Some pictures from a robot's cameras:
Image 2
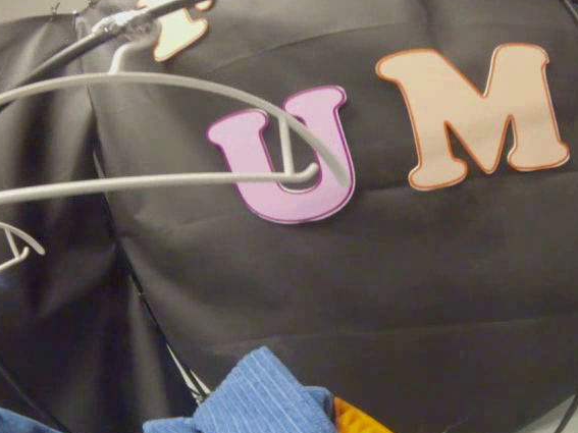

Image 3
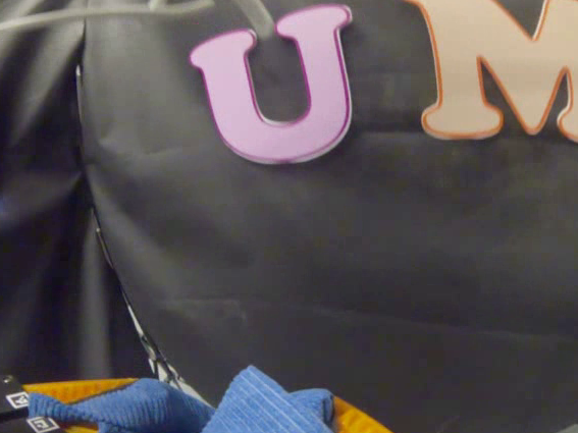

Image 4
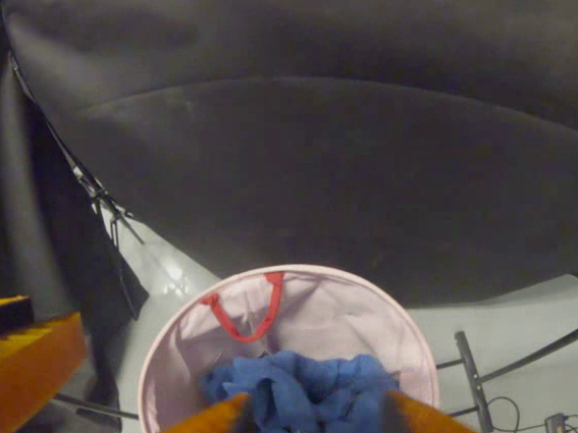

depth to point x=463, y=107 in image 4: 15.0 inches
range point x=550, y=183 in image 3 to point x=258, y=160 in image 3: 17.9 inches
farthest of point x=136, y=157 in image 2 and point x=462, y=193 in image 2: Point x=136, y=157 in image 2
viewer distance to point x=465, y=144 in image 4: 16.7 inches
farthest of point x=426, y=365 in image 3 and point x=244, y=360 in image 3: Point x=244, y=360 in image 3
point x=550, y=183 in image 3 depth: 14.2 inches
